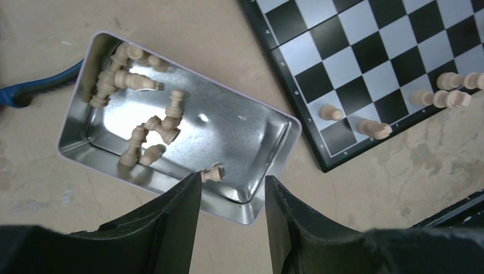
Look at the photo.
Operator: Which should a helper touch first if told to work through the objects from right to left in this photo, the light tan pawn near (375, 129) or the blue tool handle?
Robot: The light tan pawn.
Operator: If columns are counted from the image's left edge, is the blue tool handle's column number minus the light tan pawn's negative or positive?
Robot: Negative.
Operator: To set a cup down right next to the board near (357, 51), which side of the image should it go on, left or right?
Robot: Right.
